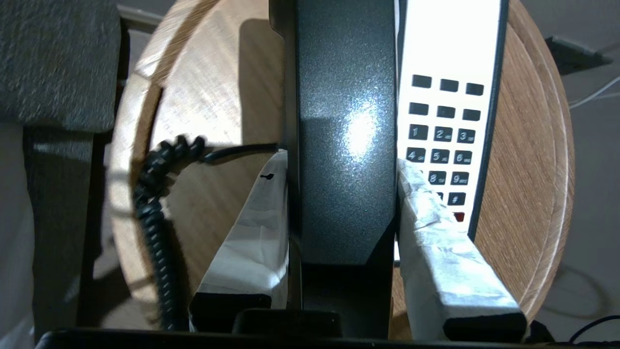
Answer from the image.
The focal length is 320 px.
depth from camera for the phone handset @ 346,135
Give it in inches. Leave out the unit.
3
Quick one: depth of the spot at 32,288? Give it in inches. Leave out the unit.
15
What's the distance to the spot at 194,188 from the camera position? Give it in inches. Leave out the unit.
8
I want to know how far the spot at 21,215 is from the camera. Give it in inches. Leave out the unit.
14
